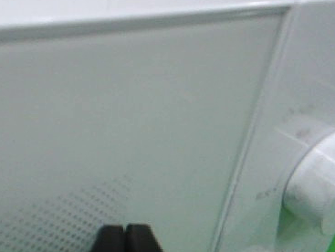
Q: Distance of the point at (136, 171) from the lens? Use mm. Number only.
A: 124
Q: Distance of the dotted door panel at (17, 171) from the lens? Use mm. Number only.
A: 97
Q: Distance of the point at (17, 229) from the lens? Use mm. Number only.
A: 104
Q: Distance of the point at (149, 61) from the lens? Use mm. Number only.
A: 109
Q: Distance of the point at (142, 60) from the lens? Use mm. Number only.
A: 107
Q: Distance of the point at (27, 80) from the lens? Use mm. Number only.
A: 89
